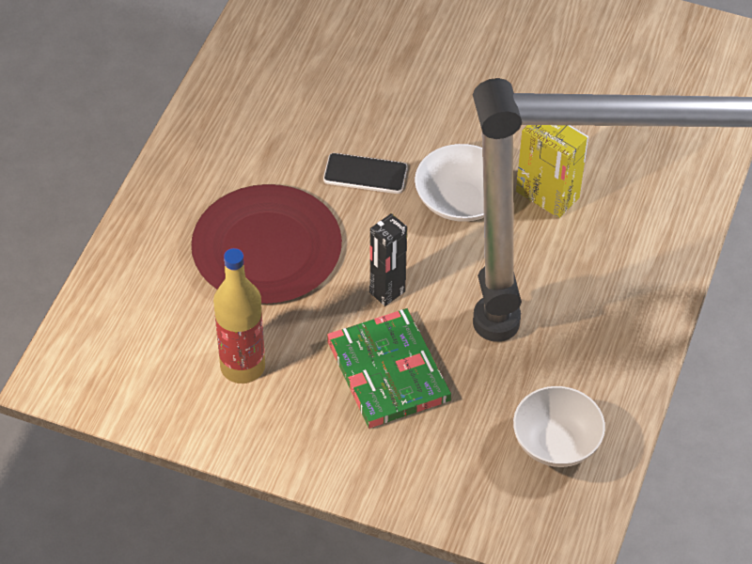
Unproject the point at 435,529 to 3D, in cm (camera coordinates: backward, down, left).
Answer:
(-312.4, 39.2, -9.4)

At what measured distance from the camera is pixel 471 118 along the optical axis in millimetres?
3639

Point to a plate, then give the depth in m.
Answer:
[269,240], 3.462 m

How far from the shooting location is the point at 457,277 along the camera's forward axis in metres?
3.421

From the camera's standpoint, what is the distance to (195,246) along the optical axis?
343.9cm

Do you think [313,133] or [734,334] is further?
[734,334]

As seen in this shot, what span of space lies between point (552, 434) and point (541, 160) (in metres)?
0.499

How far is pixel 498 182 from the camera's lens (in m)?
3.018

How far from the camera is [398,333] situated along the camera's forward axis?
3323 mm

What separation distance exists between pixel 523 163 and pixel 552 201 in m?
0.087

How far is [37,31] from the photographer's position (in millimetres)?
4701

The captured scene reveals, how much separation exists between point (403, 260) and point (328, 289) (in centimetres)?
15.9

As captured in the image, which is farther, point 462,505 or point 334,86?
point 334,86

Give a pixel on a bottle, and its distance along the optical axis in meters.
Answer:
(239,323), 3.148 meters

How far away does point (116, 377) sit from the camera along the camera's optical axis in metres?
3.292

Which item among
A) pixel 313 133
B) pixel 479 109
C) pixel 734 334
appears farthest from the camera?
pixel 734 334

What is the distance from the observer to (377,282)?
10.994 ft

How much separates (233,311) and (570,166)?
0.669 meters

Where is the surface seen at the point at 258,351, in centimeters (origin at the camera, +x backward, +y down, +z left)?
(-323.4, 11.3, 19.3)
